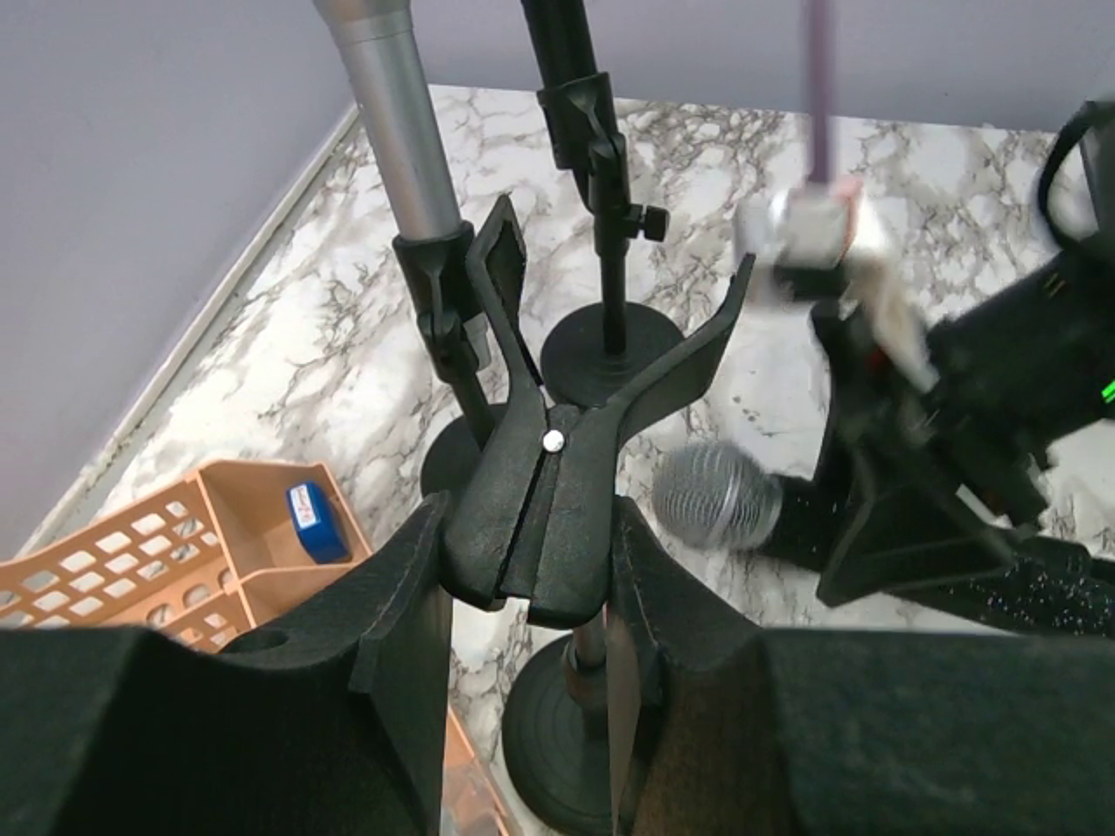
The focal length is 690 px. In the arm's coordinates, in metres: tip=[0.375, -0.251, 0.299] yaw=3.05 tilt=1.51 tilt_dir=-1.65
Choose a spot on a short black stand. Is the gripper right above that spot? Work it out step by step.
Short black stand: at (554, 714)
Where the gripper would land: (532, 512)
Offset right in the image ≈ -0.025 m (as if seen from straight overhead; perspective puts the point's pixel right of the landing spot)
Offset up in the image ≈ 0.020 m (as if seen from straight overhead; perspective puts the point's pixel below the landing spot)
Image right, in the arm's axes = (cos(yaw), sin(yaw)) = (cos(3.05), sin(3.05)) = (-0.996, 0.091)
Image up, in the arm's axes = (-sin(yaw), cos(yaw)) = (-0.091, -0.996)
Move = offset right · image right + offset up · image up = -0.025 · (-0.996, 0.091) + 0.020 · (-0.091, -0.996) = (0.023, -0.022) m
Target = tip + move = (0.375, -0.251) + (0.023, -0.022) = (0.398, -0.273) m
Length of the move = √(0.023² + (-0.022)²) = 0.032 m
Lined up (within 0.02 m)? 0.032 ≥ 0.02, so no
